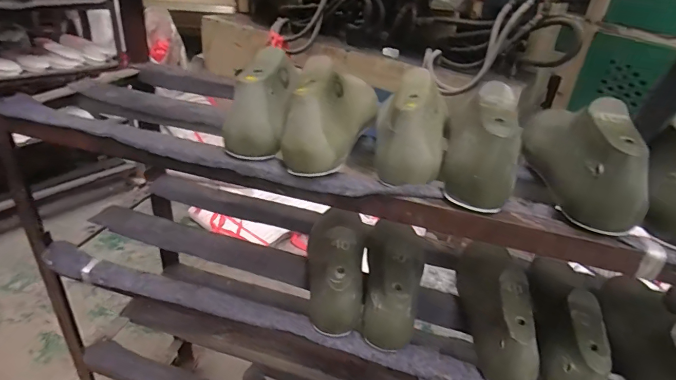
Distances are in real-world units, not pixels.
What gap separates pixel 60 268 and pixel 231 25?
1.59 meters

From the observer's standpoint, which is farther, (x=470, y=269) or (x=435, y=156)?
(x=470, y=269)

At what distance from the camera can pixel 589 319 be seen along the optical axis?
1.511 ft

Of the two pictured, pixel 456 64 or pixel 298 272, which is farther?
pixel 456 64

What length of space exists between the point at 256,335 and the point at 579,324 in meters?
0.55

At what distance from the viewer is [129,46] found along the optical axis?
66.2 centimetres

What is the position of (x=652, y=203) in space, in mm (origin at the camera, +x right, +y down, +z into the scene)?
(266, 11, 348)

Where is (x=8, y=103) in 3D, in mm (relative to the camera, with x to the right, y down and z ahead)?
(-373, -98, 465)

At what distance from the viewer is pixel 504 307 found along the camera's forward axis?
0.46 metres

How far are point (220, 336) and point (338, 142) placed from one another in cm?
56.4

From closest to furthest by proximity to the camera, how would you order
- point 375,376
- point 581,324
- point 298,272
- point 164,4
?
point 581,324 → point 298,272 → point 375,376 → point 164,4

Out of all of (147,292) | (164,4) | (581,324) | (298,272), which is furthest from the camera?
(164,4)

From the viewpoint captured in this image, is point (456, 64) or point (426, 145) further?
point (456, 64)

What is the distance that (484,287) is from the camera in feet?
1.74

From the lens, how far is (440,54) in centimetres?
143.8

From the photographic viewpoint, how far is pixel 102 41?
1.80 metres

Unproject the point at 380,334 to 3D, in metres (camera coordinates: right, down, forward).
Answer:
(0.049, 0.167, 0.476)

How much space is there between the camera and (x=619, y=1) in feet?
5.24

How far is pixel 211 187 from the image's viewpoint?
72.4cm

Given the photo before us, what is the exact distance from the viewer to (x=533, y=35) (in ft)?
4.93

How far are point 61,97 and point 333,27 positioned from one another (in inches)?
65.03

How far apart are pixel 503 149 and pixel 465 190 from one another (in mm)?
46

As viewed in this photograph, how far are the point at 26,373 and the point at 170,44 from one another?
5.498ft
